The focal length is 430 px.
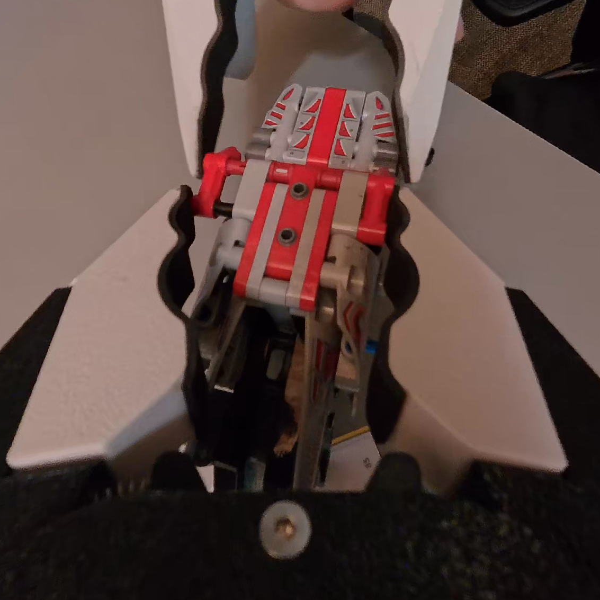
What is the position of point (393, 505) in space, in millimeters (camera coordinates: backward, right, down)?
(-57, 11, 24)

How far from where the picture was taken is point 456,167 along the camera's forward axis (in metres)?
0.220

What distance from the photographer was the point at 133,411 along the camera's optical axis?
70 mm

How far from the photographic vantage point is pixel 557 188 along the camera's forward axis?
0.692ft

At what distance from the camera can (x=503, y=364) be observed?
0.079 metres

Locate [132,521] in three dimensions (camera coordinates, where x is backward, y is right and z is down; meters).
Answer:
(-0.055, -0.020, 0.025)

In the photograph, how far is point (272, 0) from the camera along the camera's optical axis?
0.255 m

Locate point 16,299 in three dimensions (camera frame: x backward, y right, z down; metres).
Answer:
(-0.235, -0.157, -0.004)

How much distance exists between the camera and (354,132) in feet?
0.500

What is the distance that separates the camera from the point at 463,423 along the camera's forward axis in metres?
0.070

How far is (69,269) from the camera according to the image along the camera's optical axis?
0.771 ft

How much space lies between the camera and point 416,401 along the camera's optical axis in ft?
0.238
